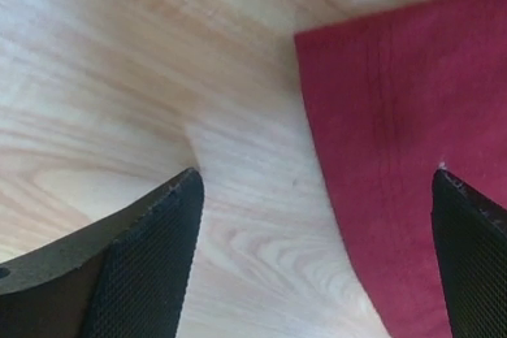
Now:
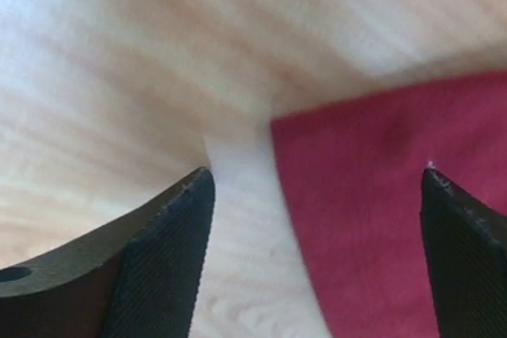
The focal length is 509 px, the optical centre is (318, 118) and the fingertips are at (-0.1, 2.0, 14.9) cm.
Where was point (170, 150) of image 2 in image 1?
[184, 69]
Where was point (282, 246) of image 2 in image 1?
[306, 175]
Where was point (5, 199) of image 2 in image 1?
[9, 120]
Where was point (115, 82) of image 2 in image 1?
out of view
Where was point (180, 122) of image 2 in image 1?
[193, 36]
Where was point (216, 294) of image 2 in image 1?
[235, 227]
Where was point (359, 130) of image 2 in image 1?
[390, 46]
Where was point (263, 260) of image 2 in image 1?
[285, 191]
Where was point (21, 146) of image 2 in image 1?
[22, 59]
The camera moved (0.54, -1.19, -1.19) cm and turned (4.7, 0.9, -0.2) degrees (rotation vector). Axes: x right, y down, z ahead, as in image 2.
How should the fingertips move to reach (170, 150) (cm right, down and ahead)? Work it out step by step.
In image 1: (184, 69)
Lens distortion: small
Corrected for the turn = (184, 69) rotated by (-4.7, -0.9, 0.2) degrees = (176, 110)
Disparity in y = 110 - 150 = -40 px
Pixels from centre = 110 - 118 = -8 px
Depth = (focal length * move down - pixels from centre * move ahead) / disparity = (509 * (-1.19) - (-8) * (-1.19)) / (-40) = (-605.71 - 9.52) / (-40) = -615.23 / (-40) = 15.4 cm
Right of the camera = (x - centre x) * depth / focal length = (170 - 318) * 15.4 / 509 = -4.5 cm
Down from the camera = (y - centre y) * depth / focal length = (150 - 118) * 15.4 / 509 = 1.0 cm
From the fingertips = (right, down, depth) - fingertips = (-4.5, 1.0, 15.4) - (-0.1, 2.0, 14.9) = (-4.4, -1.0, 0.5) cm
If I closed now, would that point be between the fingertips? maybe
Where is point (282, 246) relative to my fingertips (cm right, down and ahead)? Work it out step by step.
In image 1: (306, 175)
Lens distortion: small
Corrected for the turn = (306, 175) rotated by (-4.7, -0.9, 0.2) degrees = (298, 218)
Disparity in y = 218 - 246 = -28 px
Pixels from centre = 218 - 118 = 100 px
Depth = (focal length * move down - pixels from centre * move ahead) / disparity = (509 * (-1.19) - 100 * (-1.19)) / (-28) = (-605.71 - (-119)) / (-28) = -486.71 / (-28) = 17.4 cm
Right of the camera = (x - centre x) * depth / focal length = (282 - 318) * 17.4 / 509 = -1.2 cm
Down from the camera = (y - centre y) * depth / focal length = (246 - 118) * 17.4 / 509 = 4.4 cm
From the fingertips = (right, down, depth) - fingertips = (-1.2, 4.4, 17.4) - (-0.1, 2.0, 14.9) = (-1.1, 2.4, 2.5) cm
If I closed now, would that point be between the fingertips? no
